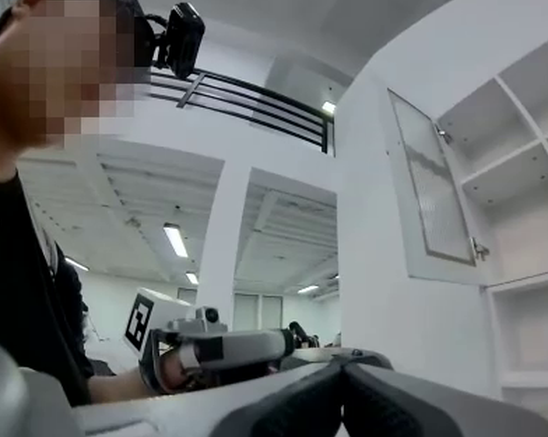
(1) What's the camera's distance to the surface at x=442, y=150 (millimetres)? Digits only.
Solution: 532
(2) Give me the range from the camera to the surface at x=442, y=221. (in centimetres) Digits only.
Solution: 36.9
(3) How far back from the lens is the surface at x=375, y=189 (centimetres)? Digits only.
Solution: 132.1
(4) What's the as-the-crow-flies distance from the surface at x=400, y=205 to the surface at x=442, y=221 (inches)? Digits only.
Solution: 5.5
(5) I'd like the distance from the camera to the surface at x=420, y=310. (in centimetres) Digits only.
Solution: 71.0
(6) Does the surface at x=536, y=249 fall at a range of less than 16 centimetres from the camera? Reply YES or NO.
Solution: NO
